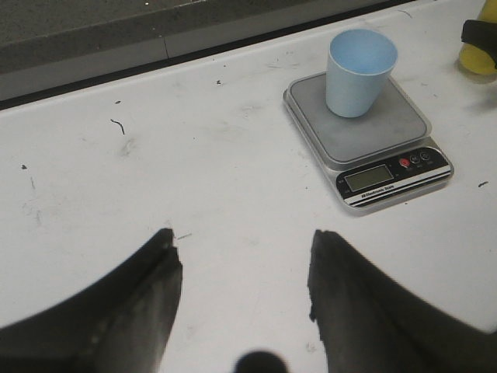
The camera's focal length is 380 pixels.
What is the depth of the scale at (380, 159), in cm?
50.0
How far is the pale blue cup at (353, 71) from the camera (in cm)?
42.3
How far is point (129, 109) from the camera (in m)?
0.535
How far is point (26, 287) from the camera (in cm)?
39.7
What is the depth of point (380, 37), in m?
0.435
